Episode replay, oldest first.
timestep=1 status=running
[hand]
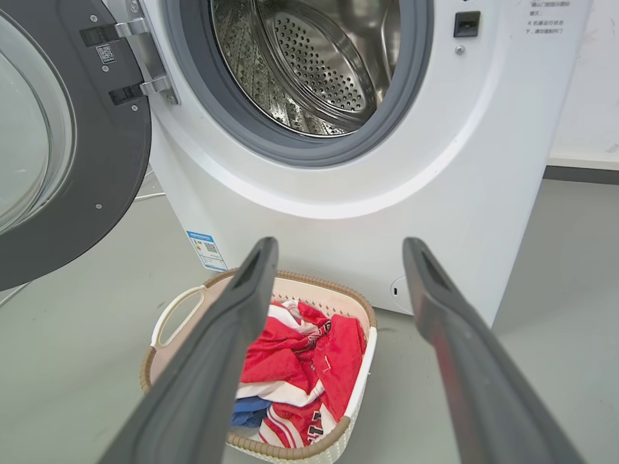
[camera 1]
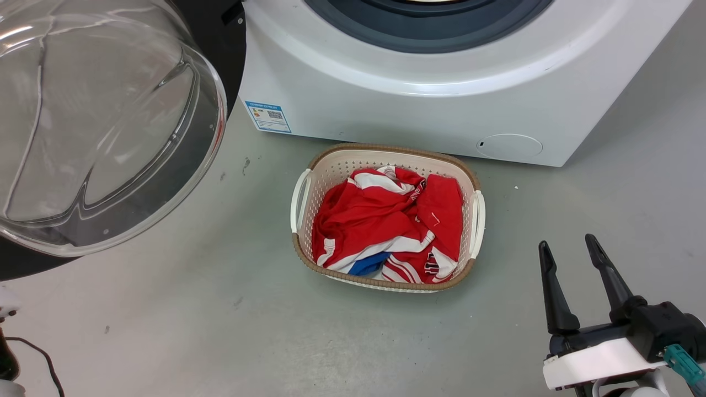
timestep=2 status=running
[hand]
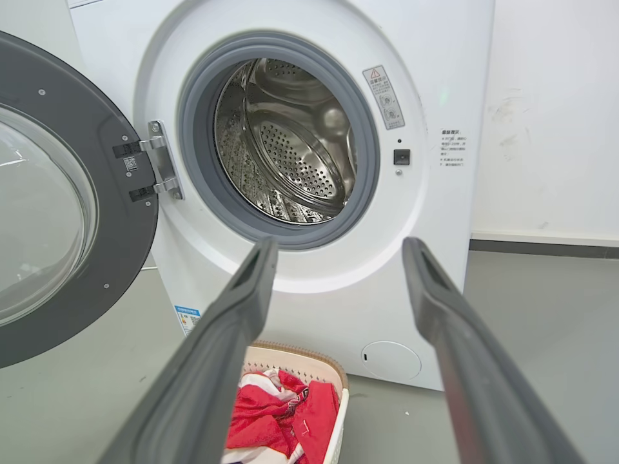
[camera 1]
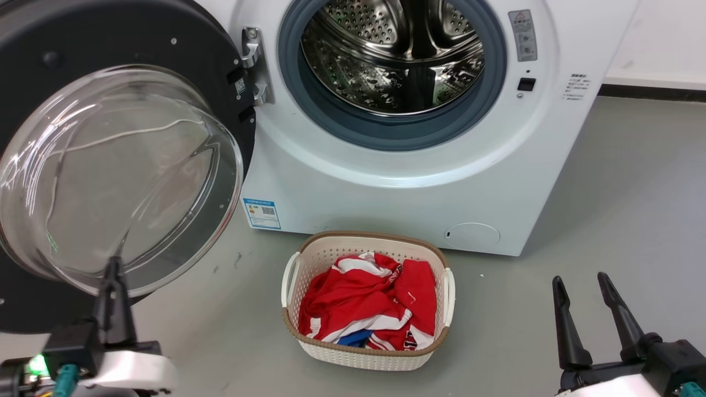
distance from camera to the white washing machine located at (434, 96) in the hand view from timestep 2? I'd say 36.8 cm.
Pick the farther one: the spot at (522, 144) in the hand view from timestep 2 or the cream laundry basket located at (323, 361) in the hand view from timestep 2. That's the spot at (522, 144) in the hand view from timestep 2.
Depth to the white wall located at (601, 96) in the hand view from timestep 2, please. I'd estimate 74.6 cm.
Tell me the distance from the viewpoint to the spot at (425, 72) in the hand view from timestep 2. 36.0 cm or so.
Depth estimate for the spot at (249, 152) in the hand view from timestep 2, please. It's 93.3 cm away.
